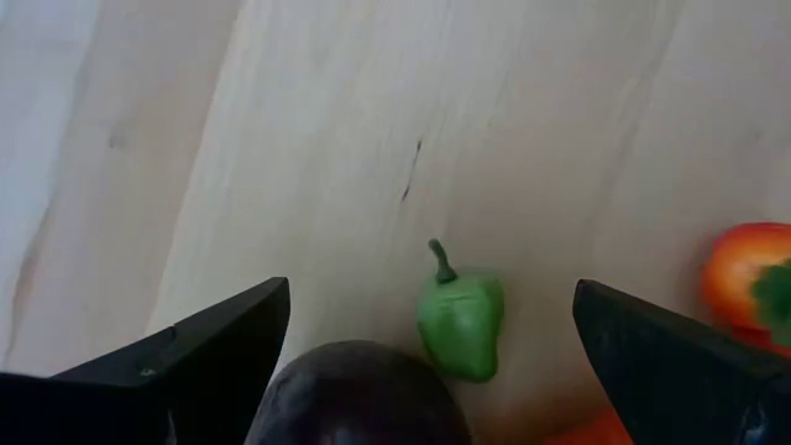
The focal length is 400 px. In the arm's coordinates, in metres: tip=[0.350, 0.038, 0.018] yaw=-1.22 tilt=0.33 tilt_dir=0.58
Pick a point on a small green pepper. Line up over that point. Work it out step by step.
Small green pepper: pixel (460, 324)
Going straight down, the gripper lands at: (435, 291)
Error right in the image ~ 0.007 m
Error up in the image ~ -0.010 m
Image right, in the arm's axes = (cos(yaw), sin(yaw)) = (cos(-1.22), sin(-1.22)) = (0.344, -0.939)
Image up, in the arm's axes = (-sin(yaw), cos(yaw)) = (0.939, 0.344)
Move = error right * image right + error up * image up = 0.007 * (0.344, -0.939) + (-0.010) * (0.939, 0.344) = (-0.007, -0.010) m
Goal = tip + move = (0.350, 0.038) + (-0.007, -0.010) = (0.343, 0.028) m
Length of the move = sqrt((-0.007)**2 + (-0.010)**2) = 0.012 m
Lined up before the move (within 0.02 m)? 0.012 < 0.02, so yes
